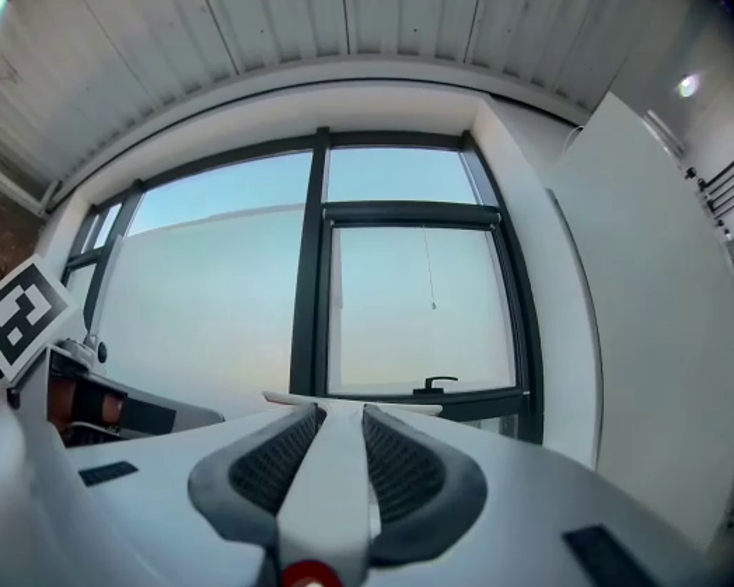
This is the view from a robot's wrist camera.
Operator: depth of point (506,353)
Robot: 83.9 cm.
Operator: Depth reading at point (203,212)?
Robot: 105.9 cm.
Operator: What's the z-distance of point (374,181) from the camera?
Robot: 113.5 cm.
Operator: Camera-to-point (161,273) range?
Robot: 89.9 cm.
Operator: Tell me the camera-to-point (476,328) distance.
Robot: 87.4 cm.
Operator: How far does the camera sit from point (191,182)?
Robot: 117.1 cm.
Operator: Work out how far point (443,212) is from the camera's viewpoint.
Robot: 92.5 cm.
